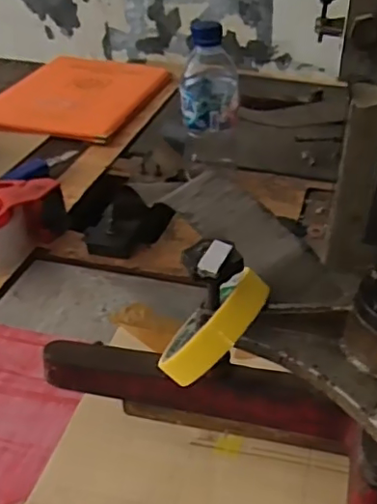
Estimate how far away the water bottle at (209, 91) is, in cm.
66.6
